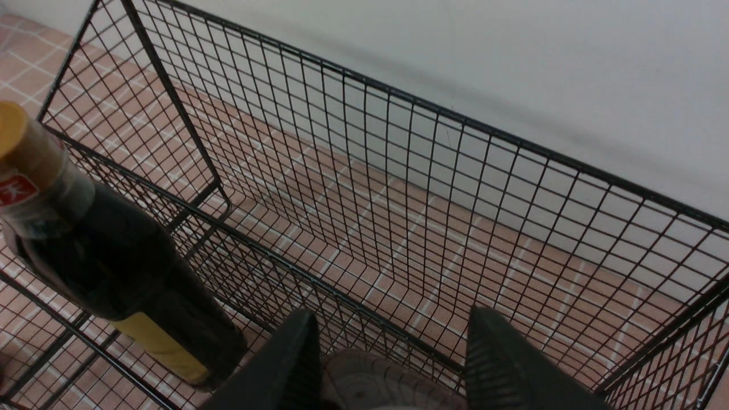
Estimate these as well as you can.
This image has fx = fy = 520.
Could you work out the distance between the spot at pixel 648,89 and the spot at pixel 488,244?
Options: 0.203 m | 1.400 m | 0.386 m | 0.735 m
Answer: 0.203 m
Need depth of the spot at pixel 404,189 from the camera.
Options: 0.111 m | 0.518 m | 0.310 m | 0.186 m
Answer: 0.518 m
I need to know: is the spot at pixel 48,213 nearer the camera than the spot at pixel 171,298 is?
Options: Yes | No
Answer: Yes
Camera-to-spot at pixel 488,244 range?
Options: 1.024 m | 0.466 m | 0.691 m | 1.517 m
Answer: 0.466 m
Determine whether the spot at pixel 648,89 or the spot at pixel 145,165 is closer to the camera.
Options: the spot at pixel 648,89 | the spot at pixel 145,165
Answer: the spot at pixel 648,89
